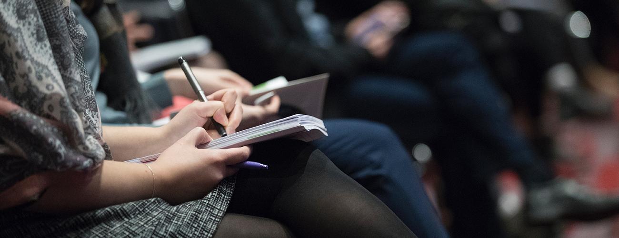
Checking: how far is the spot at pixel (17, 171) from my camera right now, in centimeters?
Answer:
103.6 cm.
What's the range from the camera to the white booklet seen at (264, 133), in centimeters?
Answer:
115.1 cm.
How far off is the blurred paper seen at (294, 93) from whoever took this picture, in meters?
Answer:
1.450 m.
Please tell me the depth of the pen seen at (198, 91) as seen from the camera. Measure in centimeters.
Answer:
127.9 cm.
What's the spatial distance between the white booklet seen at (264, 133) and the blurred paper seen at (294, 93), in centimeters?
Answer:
30.7 cm.
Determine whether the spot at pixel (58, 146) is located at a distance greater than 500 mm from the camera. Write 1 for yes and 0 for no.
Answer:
1
